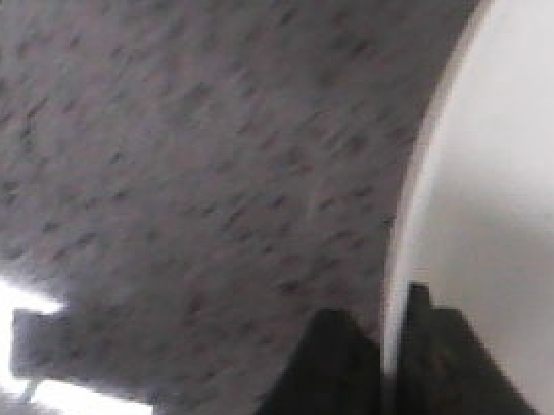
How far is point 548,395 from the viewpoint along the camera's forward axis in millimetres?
153

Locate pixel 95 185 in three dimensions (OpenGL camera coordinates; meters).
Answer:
(-0.034, 0.004, -0.195)

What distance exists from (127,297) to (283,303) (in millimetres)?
29

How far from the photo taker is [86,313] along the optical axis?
0.196 meters

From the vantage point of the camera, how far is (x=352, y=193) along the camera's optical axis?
19.7 cm

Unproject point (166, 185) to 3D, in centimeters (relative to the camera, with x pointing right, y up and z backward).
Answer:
(-2.1, 0.4, -19.6)

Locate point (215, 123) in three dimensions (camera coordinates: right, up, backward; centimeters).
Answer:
(-1.2, 1.6, -19.5)

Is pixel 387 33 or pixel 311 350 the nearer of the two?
pixel 311 350

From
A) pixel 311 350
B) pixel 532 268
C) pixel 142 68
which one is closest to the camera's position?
pixel 311 350

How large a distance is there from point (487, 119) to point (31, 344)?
100 mm

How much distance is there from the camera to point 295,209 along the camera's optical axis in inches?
7.74

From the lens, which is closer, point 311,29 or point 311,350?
point 311,350

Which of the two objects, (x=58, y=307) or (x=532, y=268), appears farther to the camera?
(x=58, y=307)

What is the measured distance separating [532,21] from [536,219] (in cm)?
3.0

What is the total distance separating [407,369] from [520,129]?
0.053m

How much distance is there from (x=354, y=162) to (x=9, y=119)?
0.215 ft

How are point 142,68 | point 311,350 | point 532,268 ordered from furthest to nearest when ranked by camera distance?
point 142,68
point 532,268
point 311,350

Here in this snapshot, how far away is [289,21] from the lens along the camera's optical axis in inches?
7.66

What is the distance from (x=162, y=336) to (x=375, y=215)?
4.7cm

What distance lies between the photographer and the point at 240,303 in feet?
0.647

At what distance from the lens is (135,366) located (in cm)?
19.7

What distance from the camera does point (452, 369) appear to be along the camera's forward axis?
0.330ft

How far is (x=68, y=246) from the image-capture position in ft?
0.642
